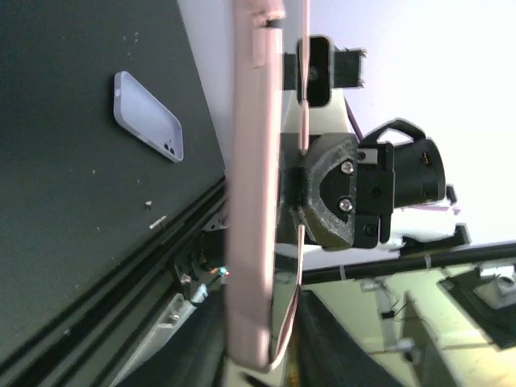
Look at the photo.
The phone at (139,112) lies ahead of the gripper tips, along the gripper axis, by 35.6 centimetres.
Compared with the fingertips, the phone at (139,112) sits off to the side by 16.7 centimetres left.
